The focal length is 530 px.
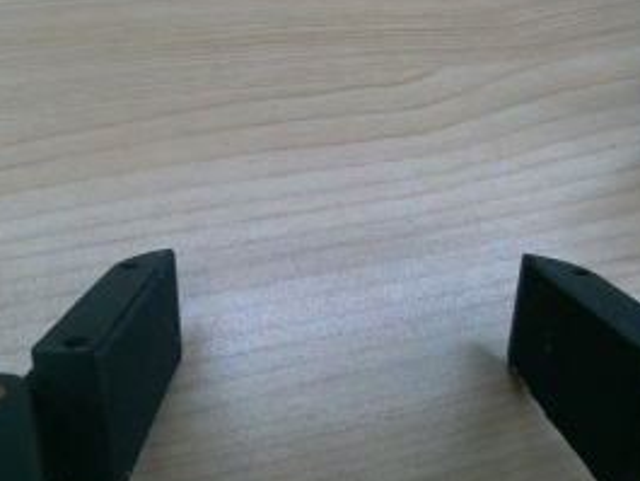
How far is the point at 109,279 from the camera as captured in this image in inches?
3.17

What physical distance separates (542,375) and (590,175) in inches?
2.90

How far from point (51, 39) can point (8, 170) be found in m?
0.048

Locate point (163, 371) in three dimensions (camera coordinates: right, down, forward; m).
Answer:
(-0.025, 0.021, 0.083)

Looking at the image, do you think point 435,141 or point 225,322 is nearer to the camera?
point 225,322

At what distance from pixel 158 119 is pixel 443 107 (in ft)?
0.255

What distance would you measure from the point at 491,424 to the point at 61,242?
0.336 feet

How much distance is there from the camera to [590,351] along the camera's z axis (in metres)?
0.073

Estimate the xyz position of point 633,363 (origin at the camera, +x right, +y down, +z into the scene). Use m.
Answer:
(0.039, 0.015, 0.065)

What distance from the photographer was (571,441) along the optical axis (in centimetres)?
7.8

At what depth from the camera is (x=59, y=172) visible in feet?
0.425

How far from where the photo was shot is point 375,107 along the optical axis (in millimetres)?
146

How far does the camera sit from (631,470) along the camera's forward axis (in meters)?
0.066

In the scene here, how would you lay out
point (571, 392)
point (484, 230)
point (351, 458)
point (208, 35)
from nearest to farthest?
1. point (571, 392)
2. point (351, 458)
3. point (484, 230)
4. point (208, 35)

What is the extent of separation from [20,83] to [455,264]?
0.416 feet

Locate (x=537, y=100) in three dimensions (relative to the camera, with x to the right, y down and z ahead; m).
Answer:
(0.061, -0.039, 0.151)

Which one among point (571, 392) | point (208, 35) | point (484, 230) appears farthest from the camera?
point (208, 35)

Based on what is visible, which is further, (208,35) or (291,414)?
(208,35)

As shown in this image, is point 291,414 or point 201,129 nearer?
point 291,414

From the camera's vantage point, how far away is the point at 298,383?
107 mm

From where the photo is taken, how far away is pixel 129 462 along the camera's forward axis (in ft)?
0.232

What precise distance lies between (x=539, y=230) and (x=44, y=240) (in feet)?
0.387

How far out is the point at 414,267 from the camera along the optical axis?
0.401 feet
